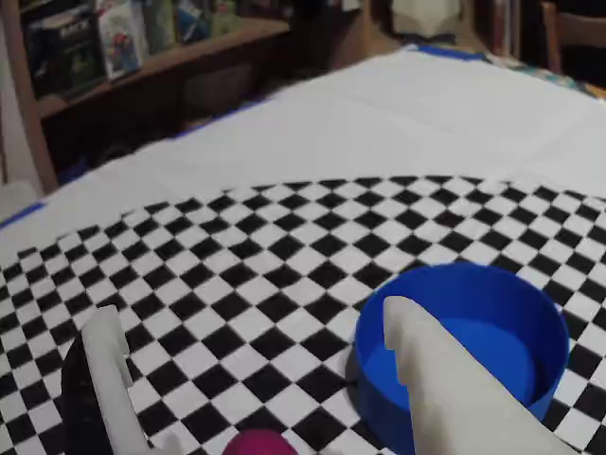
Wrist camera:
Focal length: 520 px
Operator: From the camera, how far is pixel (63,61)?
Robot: 0.737 m
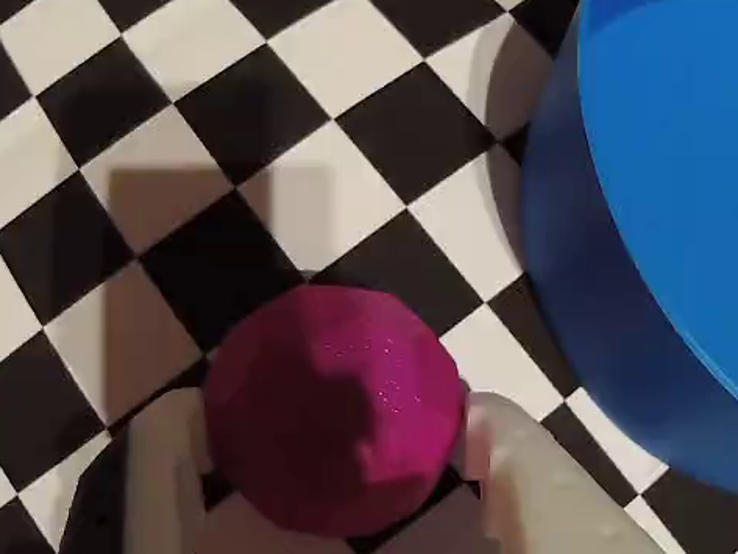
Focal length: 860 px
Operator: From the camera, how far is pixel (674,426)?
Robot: 0.111 m
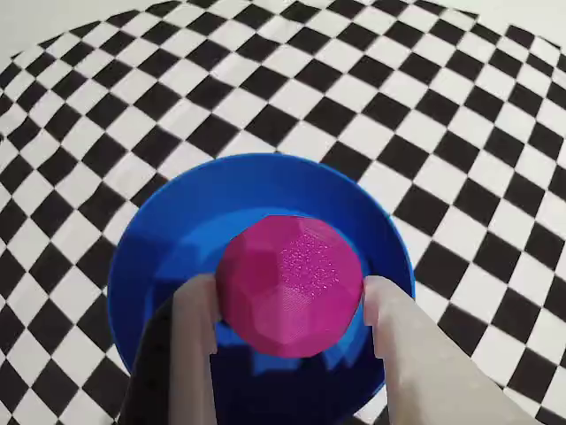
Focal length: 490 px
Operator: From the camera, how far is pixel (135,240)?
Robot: 0.163 m
